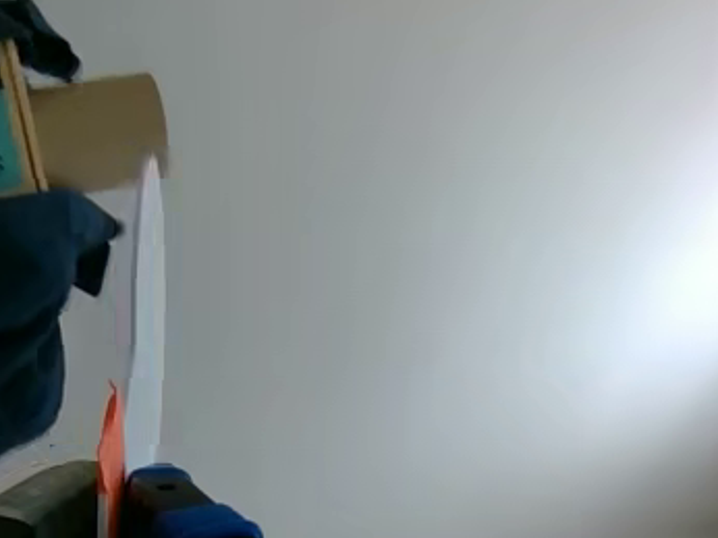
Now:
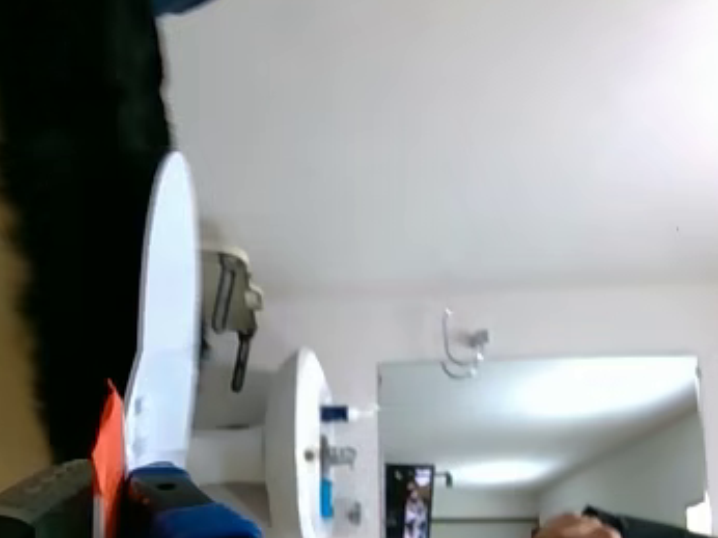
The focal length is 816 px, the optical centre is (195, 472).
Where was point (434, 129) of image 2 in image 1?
[262, 471]
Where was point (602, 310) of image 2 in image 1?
out of view
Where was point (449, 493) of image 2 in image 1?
out of view
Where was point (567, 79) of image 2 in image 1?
[362, 422]
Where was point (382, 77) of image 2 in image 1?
[209, 437]
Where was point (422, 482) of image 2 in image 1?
out of view
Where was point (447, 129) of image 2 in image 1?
[273, 469]
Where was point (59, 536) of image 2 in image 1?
on the gripper
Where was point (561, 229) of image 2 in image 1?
[392, 535]
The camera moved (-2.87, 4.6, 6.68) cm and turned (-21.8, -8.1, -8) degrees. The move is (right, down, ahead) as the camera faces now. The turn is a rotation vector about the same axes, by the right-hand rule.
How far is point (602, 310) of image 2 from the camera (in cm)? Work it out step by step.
In image 1: out of view, so can't triangulate
Estimated depth ≈ 233.3 cm
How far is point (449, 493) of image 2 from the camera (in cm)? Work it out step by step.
In image 1: out of view, so can't triangulate
Estimated depth ≈ 260.9 cm
